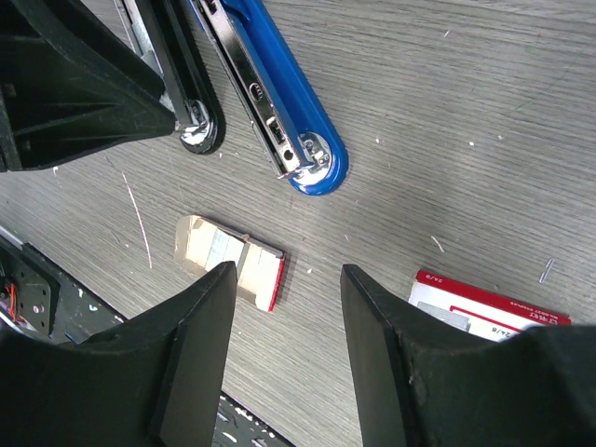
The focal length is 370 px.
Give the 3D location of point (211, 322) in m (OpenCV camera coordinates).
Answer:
(-0.024, 0.028, 0.106)

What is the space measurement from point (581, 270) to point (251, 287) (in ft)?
0.574

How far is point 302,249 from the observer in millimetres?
224

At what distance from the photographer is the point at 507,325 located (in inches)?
6.54

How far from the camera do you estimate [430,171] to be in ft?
0.591

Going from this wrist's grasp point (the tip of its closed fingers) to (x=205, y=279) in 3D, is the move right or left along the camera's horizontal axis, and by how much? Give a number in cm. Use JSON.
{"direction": "left", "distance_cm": 2.7}

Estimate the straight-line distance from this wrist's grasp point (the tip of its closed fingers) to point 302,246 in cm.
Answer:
7.5

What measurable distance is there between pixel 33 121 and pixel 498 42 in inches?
7.99

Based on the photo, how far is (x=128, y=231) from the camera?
0.301m

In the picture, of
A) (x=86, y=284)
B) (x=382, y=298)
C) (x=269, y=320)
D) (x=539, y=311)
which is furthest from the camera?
(x=86, y=284)

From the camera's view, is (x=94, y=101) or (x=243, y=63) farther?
(x=243, y=63)

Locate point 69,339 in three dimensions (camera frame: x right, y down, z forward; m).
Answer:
(-0.230, 0.115, 0.373)

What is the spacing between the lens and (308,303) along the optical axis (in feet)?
0.751

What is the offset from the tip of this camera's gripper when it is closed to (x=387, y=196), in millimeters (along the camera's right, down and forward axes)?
(52, -34, 44)

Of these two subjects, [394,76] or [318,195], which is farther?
[318,195]

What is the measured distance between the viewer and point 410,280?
195 mm

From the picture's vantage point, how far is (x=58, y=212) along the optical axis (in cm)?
34.7

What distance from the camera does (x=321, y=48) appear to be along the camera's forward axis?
19.5 centimetres

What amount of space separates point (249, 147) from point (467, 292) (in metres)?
0.148

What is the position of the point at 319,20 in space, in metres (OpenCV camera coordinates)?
(0.014, -0.110, 0.193)

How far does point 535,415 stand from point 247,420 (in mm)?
276

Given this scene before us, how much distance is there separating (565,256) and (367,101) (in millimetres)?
117

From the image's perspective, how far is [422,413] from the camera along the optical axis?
6.2 cm

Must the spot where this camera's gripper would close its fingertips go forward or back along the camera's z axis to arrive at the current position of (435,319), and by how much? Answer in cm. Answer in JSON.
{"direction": "back", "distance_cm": 6.1}

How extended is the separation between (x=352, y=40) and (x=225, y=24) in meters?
0.066

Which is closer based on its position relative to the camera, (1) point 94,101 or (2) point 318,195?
(1) point 94,101

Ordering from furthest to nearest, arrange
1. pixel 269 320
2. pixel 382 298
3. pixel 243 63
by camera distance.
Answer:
1. pixel 269 320
2. pixel 243 63
3. pixel 382 298
